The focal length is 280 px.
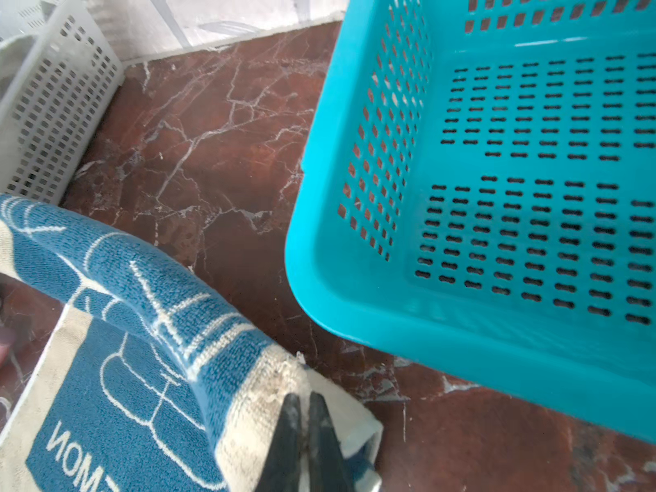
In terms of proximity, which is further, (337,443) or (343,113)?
(343,113)

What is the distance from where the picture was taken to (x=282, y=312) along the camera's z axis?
224 millimetres

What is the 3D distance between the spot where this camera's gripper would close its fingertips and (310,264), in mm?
48

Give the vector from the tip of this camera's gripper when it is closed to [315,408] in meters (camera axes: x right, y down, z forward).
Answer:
(0.007, -0.005, -0.010)

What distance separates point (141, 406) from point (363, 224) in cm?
23.8

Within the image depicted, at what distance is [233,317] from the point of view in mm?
124

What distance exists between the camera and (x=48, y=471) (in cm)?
22.8

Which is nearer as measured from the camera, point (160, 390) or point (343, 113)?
point (343, 113)

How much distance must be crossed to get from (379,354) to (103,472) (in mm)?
250

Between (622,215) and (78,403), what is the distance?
1.454 feet

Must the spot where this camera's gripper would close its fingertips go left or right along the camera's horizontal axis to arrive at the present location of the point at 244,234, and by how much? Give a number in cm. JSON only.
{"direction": "left", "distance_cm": 7.0}

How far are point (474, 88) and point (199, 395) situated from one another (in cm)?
26.5

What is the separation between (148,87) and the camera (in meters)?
0.381

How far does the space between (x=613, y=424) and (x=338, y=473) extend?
0.080 metres

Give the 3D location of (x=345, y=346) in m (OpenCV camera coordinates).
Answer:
(0.011, 0.068, 0.203)

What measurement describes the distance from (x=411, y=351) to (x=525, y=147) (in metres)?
0.176

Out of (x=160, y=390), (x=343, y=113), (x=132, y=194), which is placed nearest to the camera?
(x=343, y=113)

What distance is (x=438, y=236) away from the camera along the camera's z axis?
0.199 meters

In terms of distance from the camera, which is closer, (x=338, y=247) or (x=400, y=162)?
(x=338, y=247)

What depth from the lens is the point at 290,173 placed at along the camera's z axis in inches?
10.31

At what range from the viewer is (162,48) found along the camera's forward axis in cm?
42.3

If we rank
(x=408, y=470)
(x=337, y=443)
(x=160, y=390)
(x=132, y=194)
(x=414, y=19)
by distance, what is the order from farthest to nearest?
(x=132, y=194)
(x=160, y=390)
(x=414, y=19)
(x=408, y=470)
(x=337, y=443)

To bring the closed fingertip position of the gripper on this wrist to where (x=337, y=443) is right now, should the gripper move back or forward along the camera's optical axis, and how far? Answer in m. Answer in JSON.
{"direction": "back", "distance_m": 0.021}

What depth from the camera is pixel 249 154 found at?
0.285m

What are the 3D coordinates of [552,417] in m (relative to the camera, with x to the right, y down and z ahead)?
(0.121, 0.087, 0.163)

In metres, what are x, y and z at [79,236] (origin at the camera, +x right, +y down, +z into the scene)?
(-0.155, -0.005, 0.157)

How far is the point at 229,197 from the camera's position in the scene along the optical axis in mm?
276
